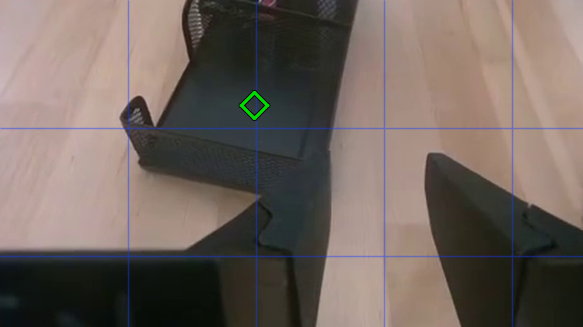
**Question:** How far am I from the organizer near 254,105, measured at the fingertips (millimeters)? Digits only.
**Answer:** 171

